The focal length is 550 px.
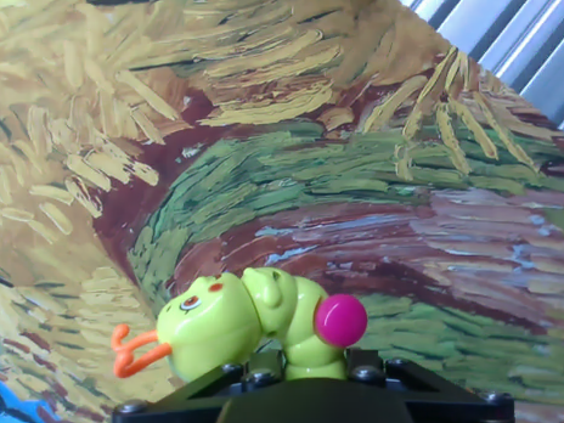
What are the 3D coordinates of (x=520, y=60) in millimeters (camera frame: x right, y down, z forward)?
(171, -109, 384)

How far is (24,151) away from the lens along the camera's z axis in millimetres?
427

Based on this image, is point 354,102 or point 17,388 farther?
point 17,388

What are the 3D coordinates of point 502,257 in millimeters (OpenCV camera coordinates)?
(159, 33, 386)

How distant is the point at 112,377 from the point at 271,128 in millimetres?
220

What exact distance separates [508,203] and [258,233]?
183 mm

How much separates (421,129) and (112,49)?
0.235 metres

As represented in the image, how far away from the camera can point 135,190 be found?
0.418 metres

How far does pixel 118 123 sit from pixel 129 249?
9.4 centimetres

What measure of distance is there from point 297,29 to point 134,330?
9.93 inches

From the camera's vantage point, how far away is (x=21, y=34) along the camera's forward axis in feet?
1.400

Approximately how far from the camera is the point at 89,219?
1.386 ft

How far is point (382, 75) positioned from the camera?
394 millimetres

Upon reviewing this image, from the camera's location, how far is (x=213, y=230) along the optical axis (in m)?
0.411

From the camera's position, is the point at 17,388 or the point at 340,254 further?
the point at 17,388

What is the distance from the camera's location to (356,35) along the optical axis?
1.297ft

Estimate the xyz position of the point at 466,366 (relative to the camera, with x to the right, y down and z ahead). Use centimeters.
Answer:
(13.3, 11.2, 39.0)

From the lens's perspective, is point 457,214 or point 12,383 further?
point 12,383

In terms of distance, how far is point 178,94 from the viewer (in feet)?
1.352

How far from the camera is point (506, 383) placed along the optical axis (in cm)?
38.7

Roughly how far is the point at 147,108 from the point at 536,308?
1.044 feet
